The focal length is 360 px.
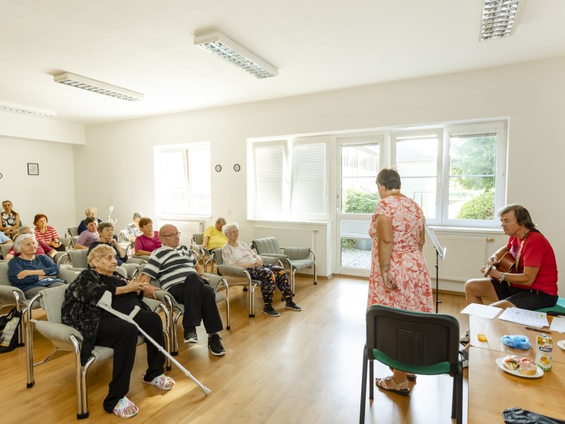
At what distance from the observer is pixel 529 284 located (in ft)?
9.64

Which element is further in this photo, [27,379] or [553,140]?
[553,140]

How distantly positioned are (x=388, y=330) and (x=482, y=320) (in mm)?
700

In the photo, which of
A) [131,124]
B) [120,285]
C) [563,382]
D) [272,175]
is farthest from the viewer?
[131,124]

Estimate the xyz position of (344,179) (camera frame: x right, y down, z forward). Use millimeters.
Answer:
(1030, -543, 5930)

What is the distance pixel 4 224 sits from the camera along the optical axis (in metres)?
6.89

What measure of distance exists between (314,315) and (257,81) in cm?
325

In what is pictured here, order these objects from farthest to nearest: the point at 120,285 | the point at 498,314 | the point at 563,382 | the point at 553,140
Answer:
1. the point at 553,140
2. the point at 120,285
3. the point at 498,314
4. the point at 563,382

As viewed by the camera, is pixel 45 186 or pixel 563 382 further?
pixel 45 186

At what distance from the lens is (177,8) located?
3.03 metres

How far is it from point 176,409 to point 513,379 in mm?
2017

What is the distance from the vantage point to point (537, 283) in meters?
2.97

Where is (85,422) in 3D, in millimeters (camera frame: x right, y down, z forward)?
(-1249, 1334, 2268)

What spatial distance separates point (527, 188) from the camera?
4.46m

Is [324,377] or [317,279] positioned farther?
[317,279]

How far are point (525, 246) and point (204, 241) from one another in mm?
4274

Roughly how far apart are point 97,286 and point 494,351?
2.48 m

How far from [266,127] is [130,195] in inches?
144

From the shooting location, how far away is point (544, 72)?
4300 mm

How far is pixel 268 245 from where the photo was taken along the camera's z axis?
5.49m

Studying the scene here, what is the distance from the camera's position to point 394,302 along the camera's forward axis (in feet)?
8.27

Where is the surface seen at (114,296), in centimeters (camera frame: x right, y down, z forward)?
(-127, 64, 271)

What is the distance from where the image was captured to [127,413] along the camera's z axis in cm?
232
